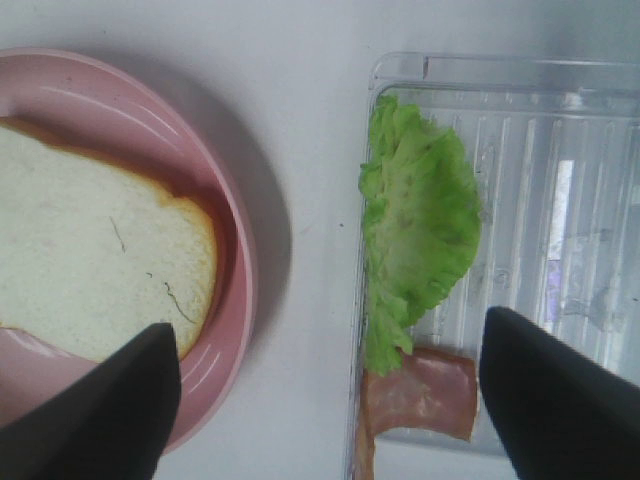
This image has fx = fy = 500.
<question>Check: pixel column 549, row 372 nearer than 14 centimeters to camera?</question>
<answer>yes</answer>
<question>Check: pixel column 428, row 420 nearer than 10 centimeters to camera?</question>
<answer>no</answer>
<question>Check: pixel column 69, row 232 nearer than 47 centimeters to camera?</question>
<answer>yes</answer>
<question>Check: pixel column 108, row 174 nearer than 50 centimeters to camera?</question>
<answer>yes</answer>
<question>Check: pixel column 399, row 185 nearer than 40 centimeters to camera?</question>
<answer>yes</answer>
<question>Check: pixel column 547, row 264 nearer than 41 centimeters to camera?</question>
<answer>yes</answer>
